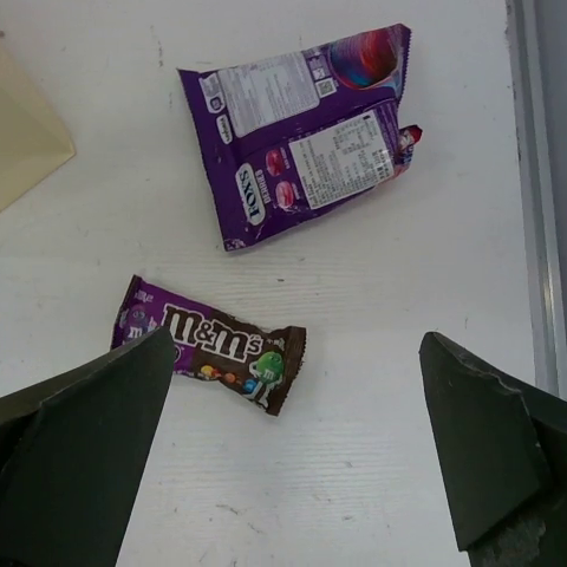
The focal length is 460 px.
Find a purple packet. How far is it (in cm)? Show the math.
Location: (256, 360)
Endpoints: (121, 305), (296, 375)
Apparent span = sqrt((296 - 121)^2 + (375 - 305)^2) = 188 px
Physical span: about 12.5 cm
Depth = focal length * physical span / apparent span = 460 * 12.5 / 188 = 30.6 cm
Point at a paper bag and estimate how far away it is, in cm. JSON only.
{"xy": [1, 138], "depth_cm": 26.9}
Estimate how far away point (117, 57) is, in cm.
33.8
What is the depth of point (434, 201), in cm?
35.3
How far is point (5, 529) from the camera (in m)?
0.07
